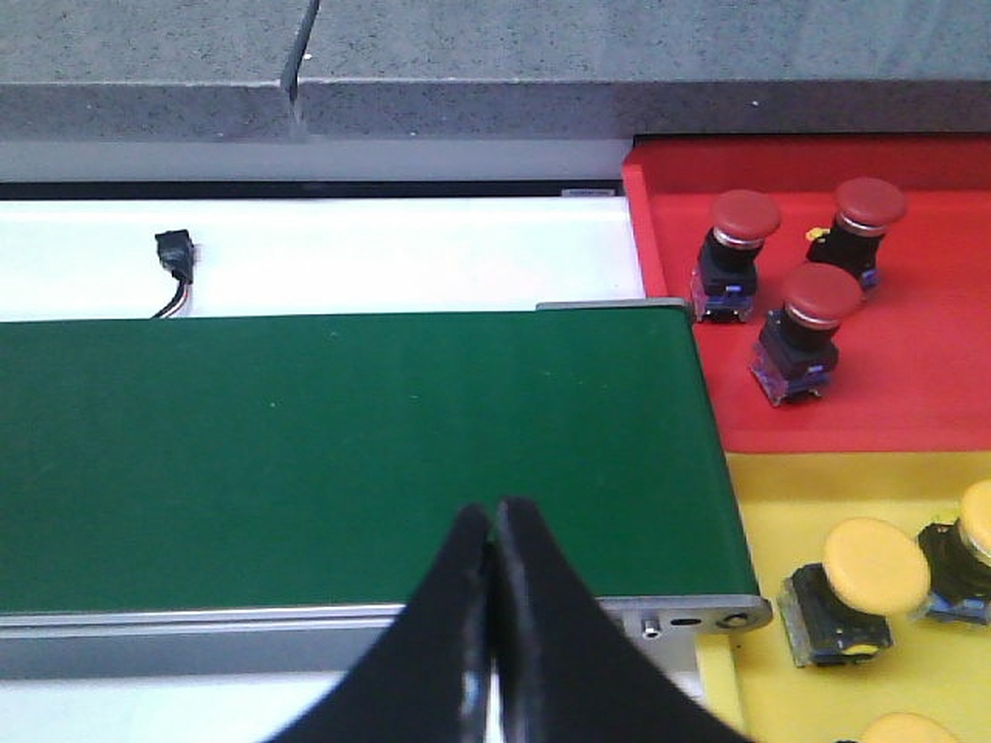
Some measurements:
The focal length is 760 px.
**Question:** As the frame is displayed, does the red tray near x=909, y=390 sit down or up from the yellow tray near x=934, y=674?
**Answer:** up

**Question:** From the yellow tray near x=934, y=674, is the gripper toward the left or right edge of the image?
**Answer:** left

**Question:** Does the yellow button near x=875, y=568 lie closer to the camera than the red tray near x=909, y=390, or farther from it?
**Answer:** closer

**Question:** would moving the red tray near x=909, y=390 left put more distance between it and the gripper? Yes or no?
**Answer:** no

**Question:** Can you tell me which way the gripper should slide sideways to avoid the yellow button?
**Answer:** left

